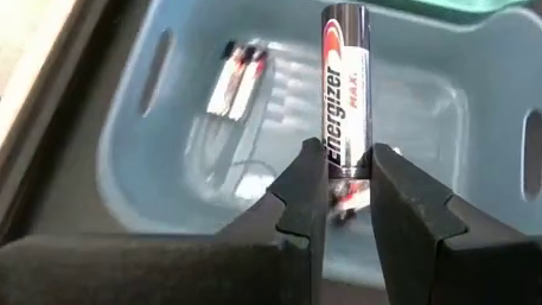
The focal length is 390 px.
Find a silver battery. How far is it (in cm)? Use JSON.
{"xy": [348, 115], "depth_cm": 11.0}
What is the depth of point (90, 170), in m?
0.235
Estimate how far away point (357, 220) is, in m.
0.236
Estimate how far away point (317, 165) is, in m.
0.089
